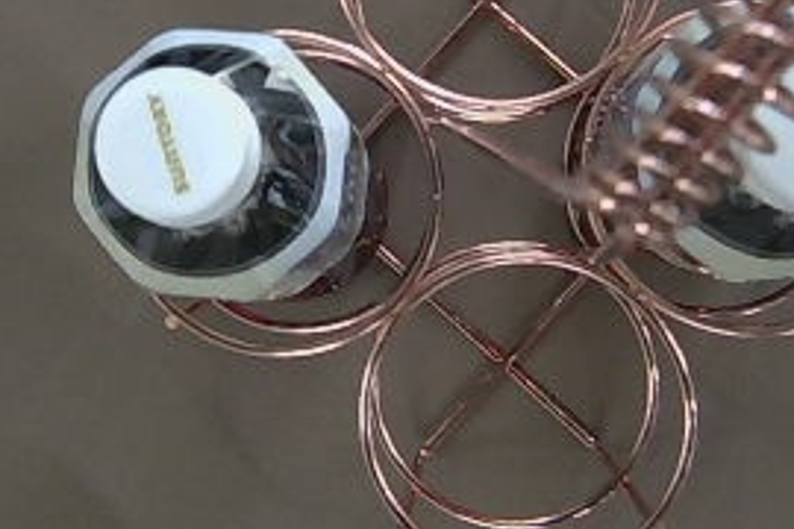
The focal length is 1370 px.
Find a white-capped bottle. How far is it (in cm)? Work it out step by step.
Pixel: (224, 174)
Edge pixels: (219, 297), (238, 33)
Size in pixels = sqrt((238 - 219)^2 + (297 - 33)^2) = 265 px
Real size: about 6.5 cm
Depth = focal length * real size / size in pixels = 1370 * 6.5 / 265 = 33.6 cm
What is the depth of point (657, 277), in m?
0.474
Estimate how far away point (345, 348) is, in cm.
49.0
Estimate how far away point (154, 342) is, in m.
0.499
